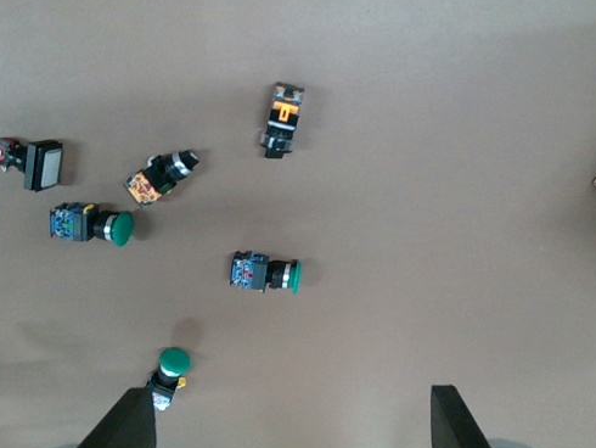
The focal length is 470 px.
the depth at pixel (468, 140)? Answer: 50.2 cm from the camera.
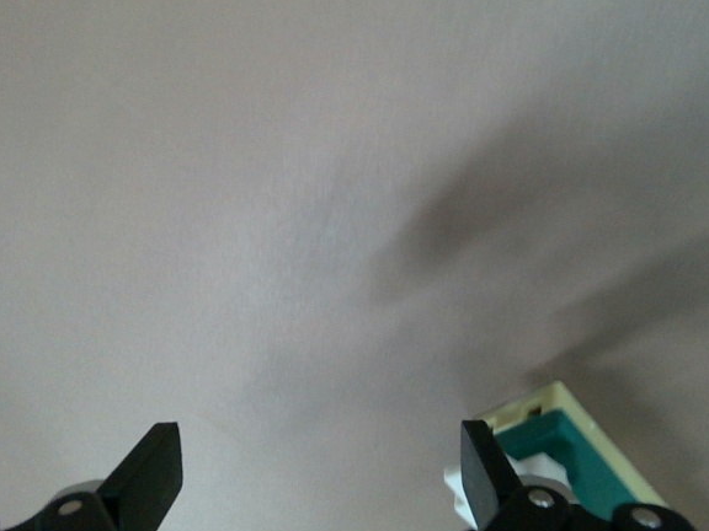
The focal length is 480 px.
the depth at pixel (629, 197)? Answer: 14.6 cm from the camera.
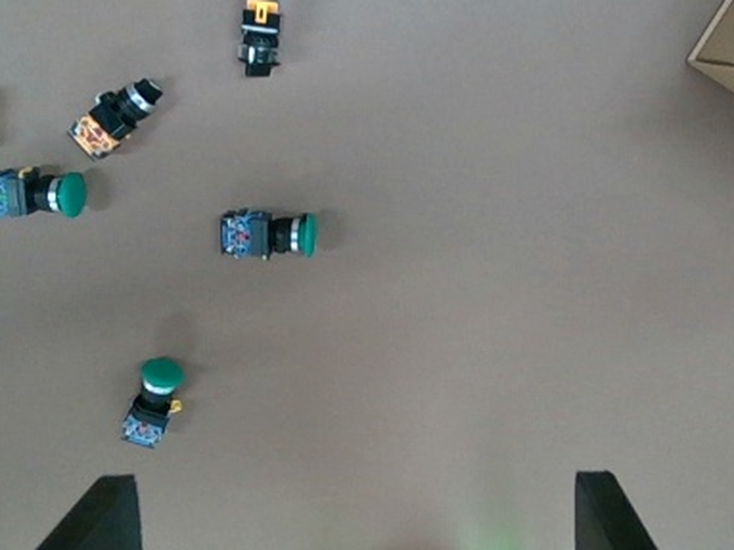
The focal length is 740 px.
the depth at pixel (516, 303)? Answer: 68.4 cm from the camera.
